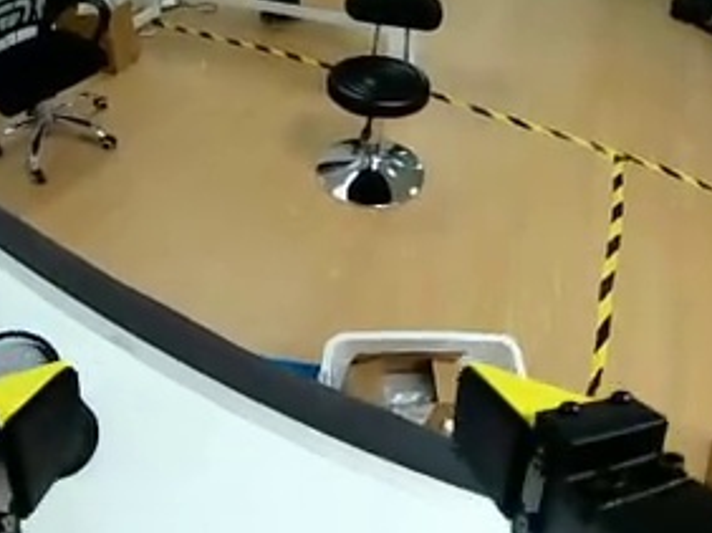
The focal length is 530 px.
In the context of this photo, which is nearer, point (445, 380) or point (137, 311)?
point (137, 311)

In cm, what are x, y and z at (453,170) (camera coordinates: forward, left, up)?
(190.9, -36.1, 34.0)

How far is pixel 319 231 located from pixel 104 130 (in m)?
0.952

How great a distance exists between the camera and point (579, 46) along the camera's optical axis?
273.4 cm

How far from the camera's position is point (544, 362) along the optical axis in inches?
54.64

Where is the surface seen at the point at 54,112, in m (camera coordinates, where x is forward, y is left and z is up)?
(1.810, 1.196, 0.594)

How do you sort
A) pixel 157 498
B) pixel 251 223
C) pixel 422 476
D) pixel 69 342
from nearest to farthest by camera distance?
pixel 157 498, pixel 422 476, pixel 69 342, pixel 251 223

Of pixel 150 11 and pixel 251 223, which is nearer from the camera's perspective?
pixel 251 223

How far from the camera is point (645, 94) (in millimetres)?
2419

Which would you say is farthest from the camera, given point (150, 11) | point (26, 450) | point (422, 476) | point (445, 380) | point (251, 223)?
point (150, 11)

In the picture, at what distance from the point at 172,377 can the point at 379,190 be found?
1434 millimetres

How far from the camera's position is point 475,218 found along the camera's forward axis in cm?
174.5

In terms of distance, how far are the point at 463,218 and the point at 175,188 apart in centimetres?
98.7

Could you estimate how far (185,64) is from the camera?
2314 mm

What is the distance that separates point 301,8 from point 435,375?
6.528ft

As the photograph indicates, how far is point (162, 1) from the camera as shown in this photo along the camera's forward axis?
272.8 cm

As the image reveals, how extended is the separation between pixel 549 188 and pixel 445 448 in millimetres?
1641

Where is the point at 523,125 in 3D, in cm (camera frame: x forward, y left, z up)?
(213.4, -73.0, 56.9)

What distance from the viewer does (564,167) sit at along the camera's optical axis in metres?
1.950

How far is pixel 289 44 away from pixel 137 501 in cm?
250.2

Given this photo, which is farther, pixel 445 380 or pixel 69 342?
pixel 445 380

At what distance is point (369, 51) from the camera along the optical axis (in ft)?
8.137

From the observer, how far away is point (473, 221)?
1738 mm
